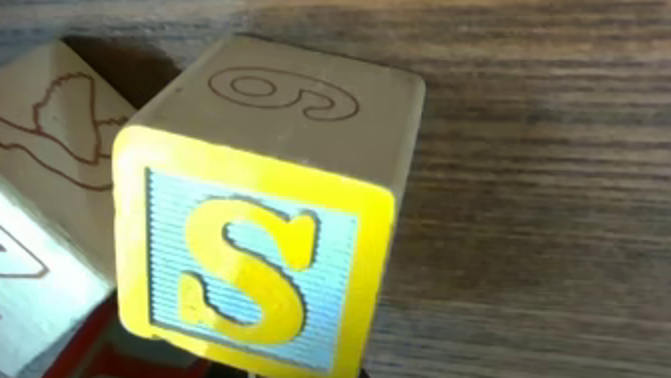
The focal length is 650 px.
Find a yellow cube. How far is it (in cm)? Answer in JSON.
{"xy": [264, 153], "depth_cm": 6.3}
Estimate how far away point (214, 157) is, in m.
0.064
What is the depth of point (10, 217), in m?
0.076
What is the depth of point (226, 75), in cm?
7.7
